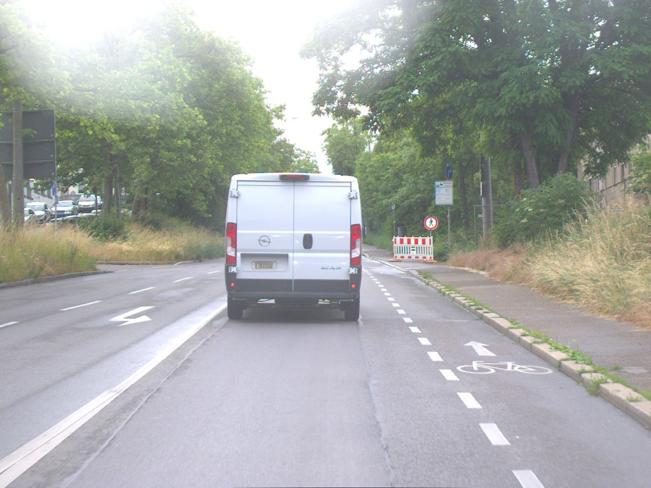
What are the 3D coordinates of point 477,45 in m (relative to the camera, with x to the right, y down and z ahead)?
(4.59, -5.96, 41.96)

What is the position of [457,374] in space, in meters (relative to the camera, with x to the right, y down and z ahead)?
(1.30, 1.28, 13.75)

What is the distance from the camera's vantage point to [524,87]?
3641cm

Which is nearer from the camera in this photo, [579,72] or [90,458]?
[90,458]

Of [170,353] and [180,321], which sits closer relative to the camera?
[170,353]

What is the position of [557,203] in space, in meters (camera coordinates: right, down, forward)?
(5.33, -0.93, 32.04)

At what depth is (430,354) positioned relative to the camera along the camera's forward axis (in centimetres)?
1565

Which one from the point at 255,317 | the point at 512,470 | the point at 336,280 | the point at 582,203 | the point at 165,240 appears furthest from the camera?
the point at 165,240

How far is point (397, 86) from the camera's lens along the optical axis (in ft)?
136

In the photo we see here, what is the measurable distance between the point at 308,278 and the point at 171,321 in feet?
7.39

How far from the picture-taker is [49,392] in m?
12.2

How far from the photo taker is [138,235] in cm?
5842

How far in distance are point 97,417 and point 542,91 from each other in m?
26.9

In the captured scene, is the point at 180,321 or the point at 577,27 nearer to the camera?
the point at 180,321

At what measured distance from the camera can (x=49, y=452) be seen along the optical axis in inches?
358

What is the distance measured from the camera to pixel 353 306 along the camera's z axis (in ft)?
68.3

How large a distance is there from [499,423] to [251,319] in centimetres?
1042

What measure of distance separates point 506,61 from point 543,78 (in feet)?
5.95

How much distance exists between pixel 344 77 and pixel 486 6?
5579 millimetres

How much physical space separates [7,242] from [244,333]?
756 inches

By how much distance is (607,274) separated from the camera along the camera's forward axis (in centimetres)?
2200

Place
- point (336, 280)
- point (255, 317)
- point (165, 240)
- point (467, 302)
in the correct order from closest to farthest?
point (336, 280)
point (255, 317)
point (467, 302)
point (165, 240)

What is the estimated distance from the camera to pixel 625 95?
37.9 meters
